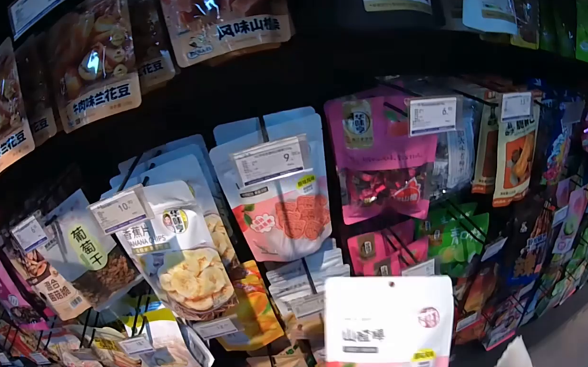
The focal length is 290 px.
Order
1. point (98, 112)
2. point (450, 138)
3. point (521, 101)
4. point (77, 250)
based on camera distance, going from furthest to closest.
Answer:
point (450, 138) → point (77, 250) → point (521, 101) → point (98, 112)

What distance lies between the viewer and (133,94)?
0.286m

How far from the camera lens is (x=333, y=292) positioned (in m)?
0.344

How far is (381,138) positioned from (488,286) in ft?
2.915

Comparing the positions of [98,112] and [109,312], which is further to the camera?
[109,312]

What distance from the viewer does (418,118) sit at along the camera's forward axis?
29.5 centimetres

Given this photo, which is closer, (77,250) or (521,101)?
(521,101)

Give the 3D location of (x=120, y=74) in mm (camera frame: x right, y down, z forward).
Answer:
(-197, -128, 273)

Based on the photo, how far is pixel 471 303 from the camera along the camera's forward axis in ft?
2.976

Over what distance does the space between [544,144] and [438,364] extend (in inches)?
26.64

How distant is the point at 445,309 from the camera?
1.011ft

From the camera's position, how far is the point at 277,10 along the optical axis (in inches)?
12.40

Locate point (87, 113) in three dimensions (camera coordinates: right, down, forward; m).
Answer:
(-0.242, -0.090, 0.275)

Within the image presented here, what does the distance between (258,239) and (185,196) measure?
0.595ft

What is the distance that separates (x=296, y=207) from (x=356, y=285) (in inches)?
6.58

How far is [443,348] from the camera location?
0.291 m

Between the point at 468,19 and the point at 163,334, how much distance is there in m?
0.761

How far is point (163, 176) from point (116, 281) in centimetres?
22.0

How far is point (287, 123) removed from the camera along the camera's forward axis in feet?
1.441

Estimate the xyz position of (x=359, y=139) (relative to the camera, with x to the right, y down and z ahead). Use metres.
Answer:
(0.100, -0.070, 0.446)

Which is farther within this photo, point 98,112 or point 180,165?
point 180,165

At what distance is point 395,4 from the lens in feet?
0.852

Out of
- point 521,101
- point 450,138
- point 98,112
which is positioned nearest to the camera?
point 98,112
